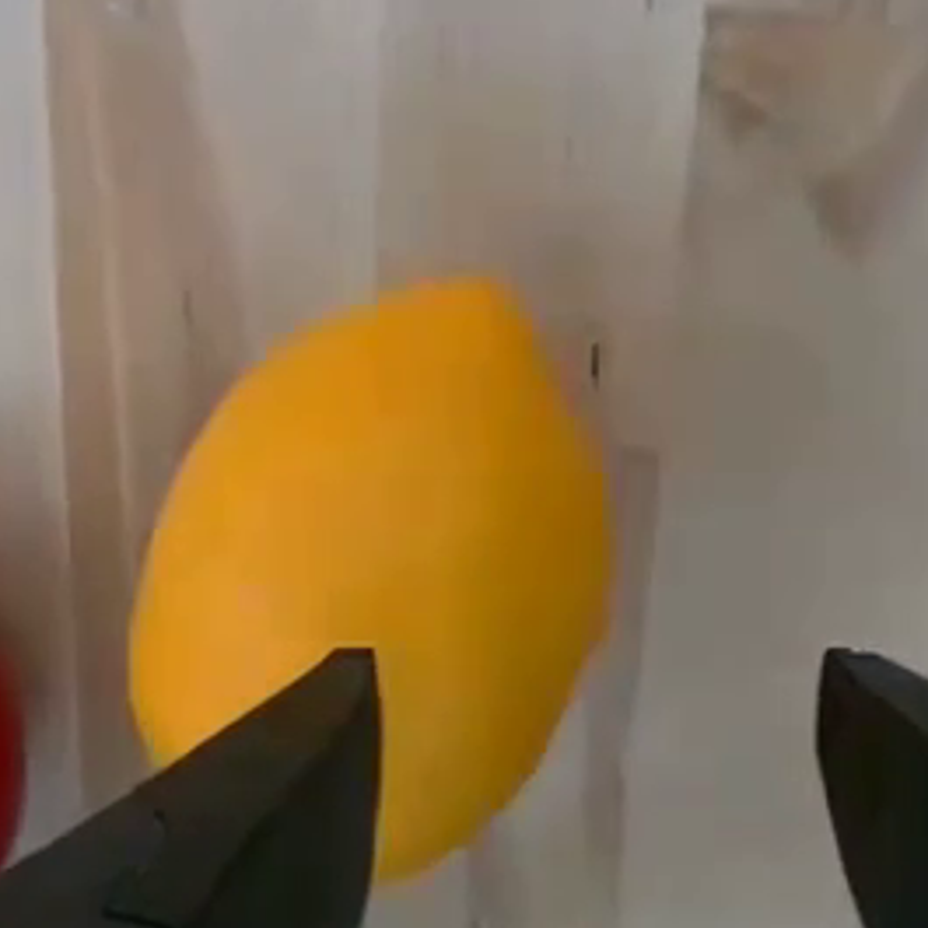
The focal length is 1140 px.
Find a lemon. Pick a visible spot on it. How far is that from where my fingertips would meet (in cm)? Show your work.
Where the fingertips would meet: pixel (605, 695), depth ≈ 11.0 cm
Lemon: pixel (376, 558), depth ≈ 12.2 cm
Forward = object depth - fingertip depth = 12.2 - 11.0 = 1.2 cm
Right of the fingertips ≈ -2.3 cm
Down from the fingertips ≈ -1.2 cm
Total distance = sqrt(forward^2 + right^2 + down^2) = sqrt(1.2^2 + (-2.3)^2 + (-1.2)^2) = 2.9 cm
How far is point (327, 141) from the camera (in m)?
0.158
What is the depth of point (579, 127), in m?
0.157
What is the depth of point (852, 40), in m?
0.154
